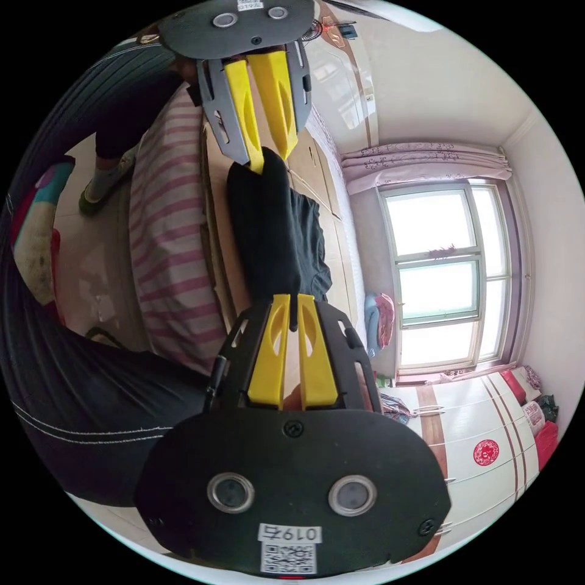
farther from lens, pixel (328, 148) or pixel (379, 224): pixel (379, 224)
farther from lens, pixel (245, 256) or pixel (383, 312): pixel (383, 312)
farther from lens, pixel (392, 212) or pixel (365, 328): pixel (392, 212)
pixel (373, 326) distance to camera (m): 2.32
